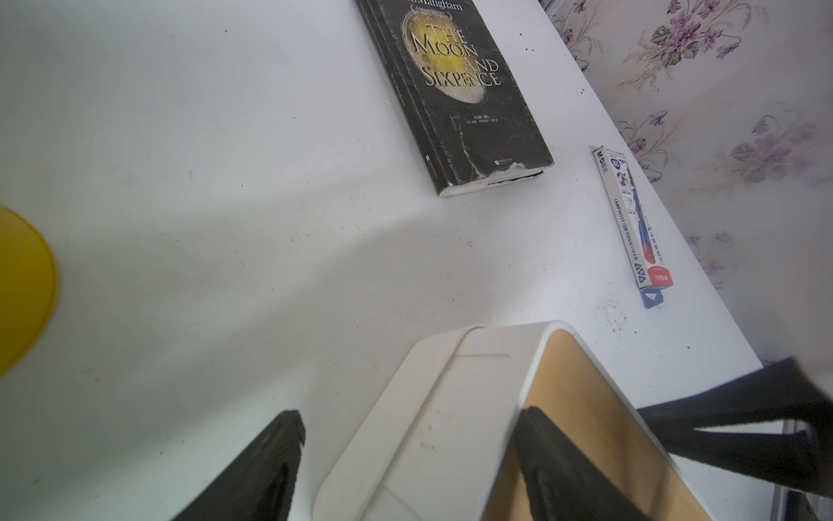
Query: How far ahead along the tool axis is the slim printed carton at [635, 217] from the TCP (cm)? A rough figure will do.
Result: Around 29 centimetres
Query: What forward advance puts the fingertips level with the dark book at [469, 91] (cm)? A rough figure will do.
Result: Around 27 centimetres
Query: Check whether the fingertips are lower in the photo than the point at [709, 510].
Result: No
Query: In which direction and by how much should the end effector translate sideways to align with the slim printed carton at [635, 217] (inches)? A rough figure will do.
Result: Right: 11 inches
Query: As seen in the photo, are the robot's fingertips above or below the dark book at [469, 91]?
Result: Below
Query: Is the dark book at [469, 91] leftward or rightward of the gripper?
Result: Right
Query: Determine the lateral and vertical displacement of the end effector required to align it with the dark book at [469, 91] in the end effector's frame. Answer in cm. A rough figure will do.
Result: Right: 6 centimetres; up: 9 centimetres
